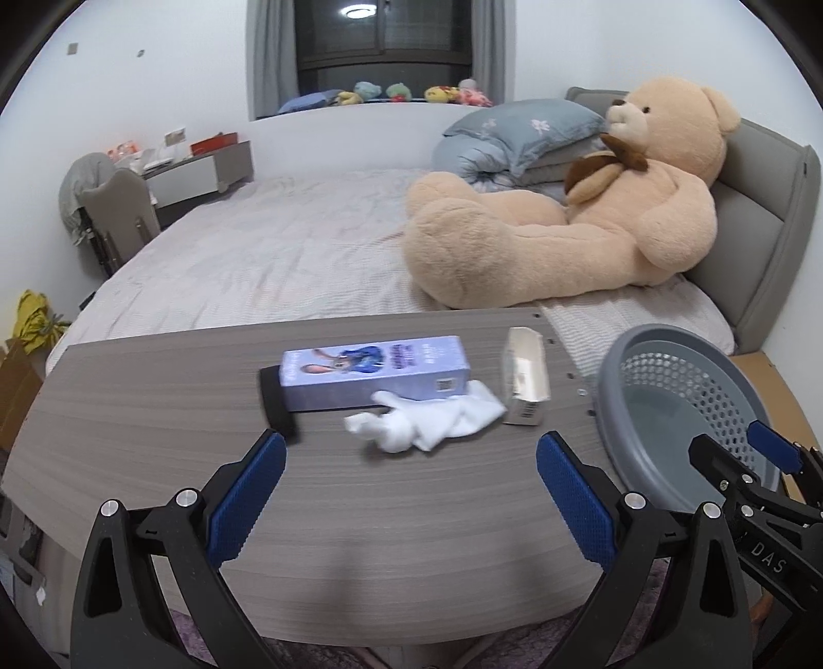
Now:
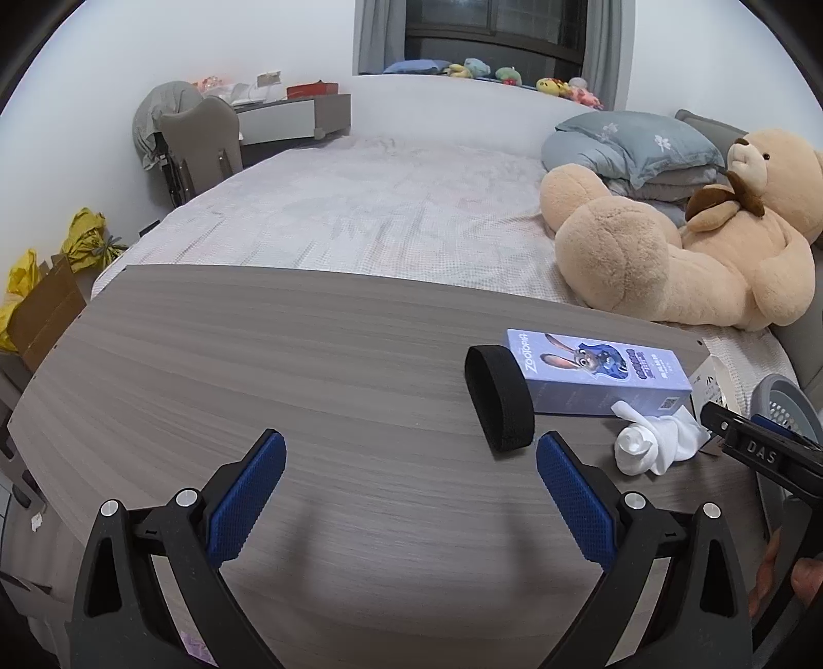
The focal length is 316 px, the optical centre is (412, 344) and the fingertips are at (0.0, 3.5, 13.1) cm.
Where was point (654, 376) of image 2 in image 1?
[416, 364]
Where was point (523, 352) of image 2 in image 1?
[289, 367]
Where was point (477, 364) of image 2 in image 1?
[266, 381]
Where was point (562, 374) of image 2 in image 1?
[316, 378]
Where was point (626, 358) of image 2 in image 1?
[387, 353]
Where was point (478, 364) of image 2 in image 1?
[266, 381]
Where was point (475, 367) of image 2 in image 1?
[262, 383]
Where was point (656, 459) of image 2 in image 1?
[413, 437]
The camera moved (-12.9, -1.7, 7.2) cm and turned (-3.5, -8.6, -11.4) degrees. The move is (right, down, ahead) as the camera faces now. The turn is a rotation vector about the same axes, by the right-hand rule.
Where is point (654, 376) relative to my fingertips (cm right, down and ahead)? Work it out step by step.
Match in image 1: (416, 364)
Lens distortion: too large to triangulate
Depth ≈ 17.0 cm
Right of the camera ≈ 16.7 cm
Down from the camera ≈ 2.2 cm
From the fingertips = (right, down, depth) − fingertips = (16.7, 2.2, 17.0) − (0.0, 3.5, 13.1) = (16.7, -1.3, 3.9) cm
Between the fingers? no
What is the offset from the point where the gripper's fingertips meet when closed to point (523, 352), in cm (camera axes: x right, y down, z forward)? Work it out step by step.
Match in image 1: (289, 367)
Lens distortion: too large to triangulate
Depth ≈ 18.3 cm
Right of the camera ≈ 6.7 cm
Down from the camera ≈ 0.4 cm
From the fingertips = (right, down, depth) − fingertips = (6.7, 0.4, 18.3) − (0.0, 3.5, 13.1) = (6.7, -3.1, 5.2) cm
Between the fingers? no
